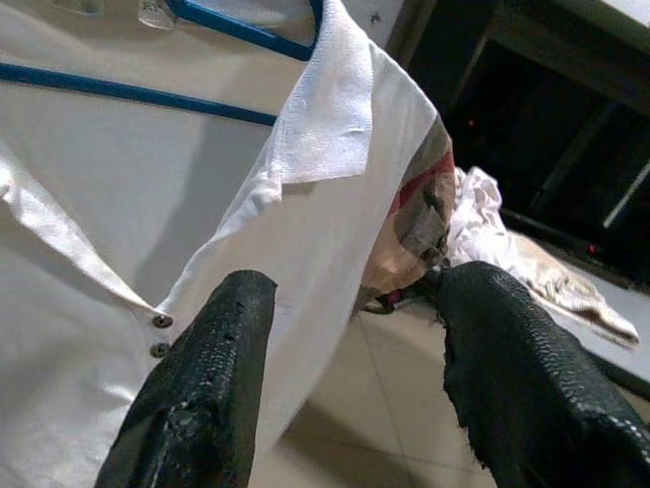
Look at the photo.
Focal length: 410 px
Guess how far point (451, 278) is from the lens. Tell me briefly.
The distance from the camera to point (451, 278) is 8.9 centimeters.

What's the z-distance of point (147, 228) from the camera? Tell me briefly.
Relative to the camera, point (147, 228) sits at a depth of 23.8 centimeters.

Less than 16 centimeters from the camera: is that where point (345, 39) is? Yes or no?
No.

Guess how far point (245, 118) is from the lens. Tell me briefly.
Looking through the camera, point (245, 118) is about 23.9 centimeters away.

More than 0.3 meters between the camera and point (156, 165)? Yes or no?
No.

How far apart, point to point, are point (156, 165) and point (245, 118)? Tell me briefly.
Going straight from point (156, 165) to point (245, 118) covers 5.7 centimeters.

